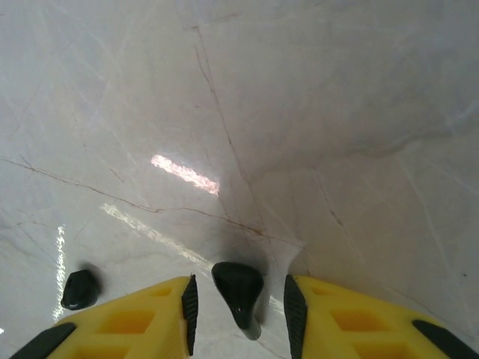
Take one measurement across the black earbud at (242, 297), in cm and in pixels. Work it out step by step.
Real span ≈ 1.3 cm
Edge pixels: (228, 306), (263, 286)
Apparent span = √((263 - 228)² + (306 - 286)²) = 40 px
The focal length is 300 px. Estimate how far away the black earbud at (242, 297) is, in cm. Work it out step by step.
Distance = focal length × real span / apparent span = 300 × 1.3 / 40 = 9.8 cm
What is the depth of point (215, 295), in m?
0.106
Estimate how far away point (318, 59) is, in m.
0.065
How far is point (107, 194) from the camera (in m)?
0.107
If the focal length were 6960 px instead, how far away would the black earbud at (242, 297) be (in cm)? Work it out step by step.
Distance = focal length × real span / apparent span = 6960 × 1.3 / 40 = 226.2 cm
